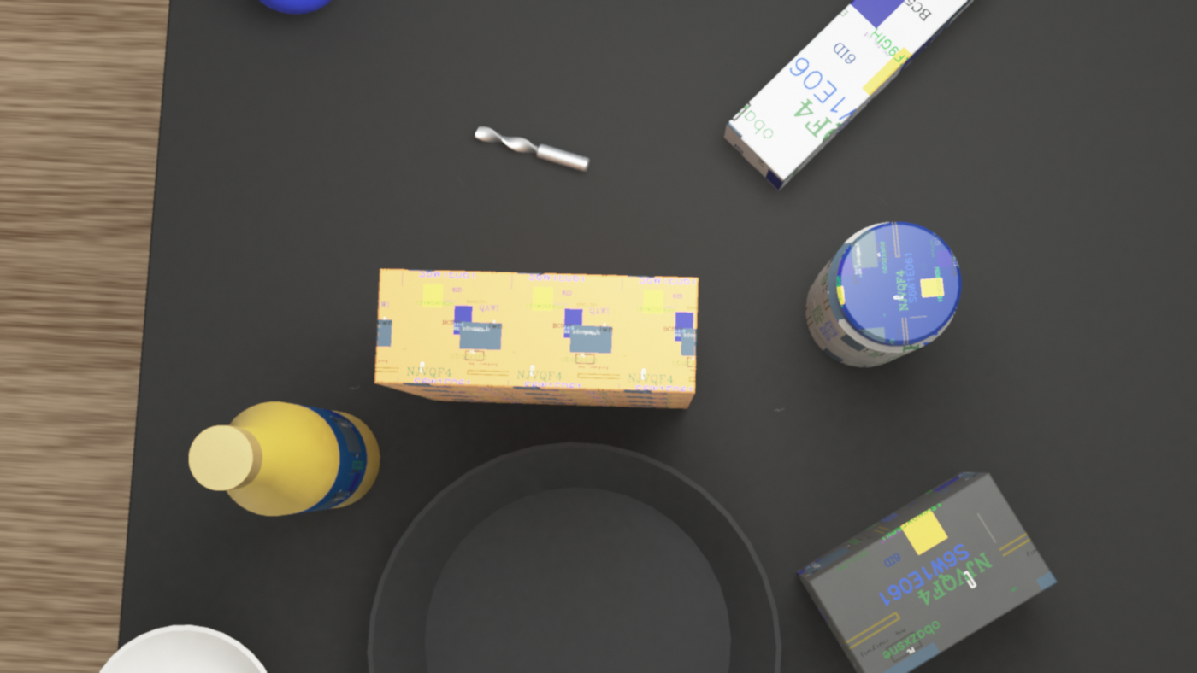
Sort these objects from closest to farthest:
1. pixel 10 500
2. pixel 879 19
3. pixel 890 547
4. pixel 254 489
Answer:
pixel 254 489 → pixel 890 547 → pixel 879 19 → pixel 10 500

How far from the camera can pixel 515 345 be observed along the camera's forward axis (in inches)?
27.93

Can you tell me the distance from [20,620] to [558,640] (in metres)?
0.933

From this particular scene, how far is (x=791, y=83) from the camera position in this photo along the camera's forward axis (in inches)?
34.58

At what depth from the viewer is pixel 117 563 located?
1.589 metres

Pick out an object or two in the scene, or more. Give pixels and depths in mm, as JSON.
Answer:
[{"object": "bottle", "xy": [287, 459], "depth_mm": 733}]

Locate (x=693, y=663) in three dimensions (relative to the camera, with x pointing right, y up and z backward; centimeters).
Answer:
(5.8, -19.7, -88.4)

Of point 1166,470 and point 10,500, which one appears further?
point 10,500

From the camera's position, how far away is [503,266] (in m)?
0.914

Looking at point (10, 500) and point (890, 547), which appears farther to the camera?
point (10, 500)

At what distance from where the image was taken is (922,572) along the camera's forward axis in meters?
0.808

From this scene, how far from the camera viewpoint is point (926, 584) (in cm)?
80.7

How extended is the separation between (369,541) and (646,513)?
0.172 metres

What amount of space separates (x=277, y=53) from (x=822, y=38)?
0.343 meters

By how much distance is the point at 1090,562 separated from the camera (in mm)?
883

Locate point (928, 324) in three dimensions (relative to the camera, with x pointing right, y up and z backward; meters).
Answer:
(0.170, 0.006, -0.757)

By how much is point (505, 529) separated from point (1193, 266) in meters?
0.450

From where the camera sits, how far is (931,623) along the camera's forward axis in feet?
2.642
